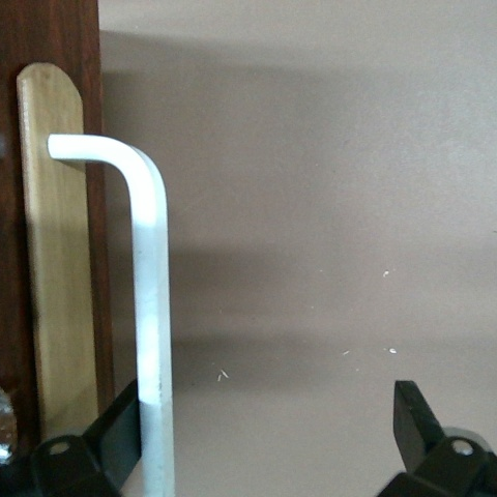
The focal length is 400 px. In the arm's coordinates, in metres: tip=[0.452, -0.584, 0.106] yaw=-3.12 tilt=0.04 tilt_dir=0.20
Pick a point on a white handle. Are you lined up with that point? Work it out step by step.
White handle: pixel (143, 176)
Where the gripper would land: (293, 326)
Error right in the picture ≈ -0.036 m
Error up in the picture ≈ 0.090 m
Picture right, in the arm's axes = (cos(yaw), sin(yaw)) = (cos(-3.12), sin(-3.12)) = (-1.000, -0.022)
Picture up, in the arm's axes = (-sin(yaw), cos(yaw)) = (0.022, -1.000)
Move = error right × picture right + error up × picture up = -0.036 × (-1.000, -0.022) + 0.090 × (0.022, -1.000) = (0.038, -0.089) m
Goal = tip + move = (0.452, -0.584) + (0.038, -0.089) = (0.490, -0.673) m
Distance to move = √(0.038² + (-0.089)²) = 0.097 m
Lined up (within 0.02 m)? 0.097 ≥ 0.02, so no
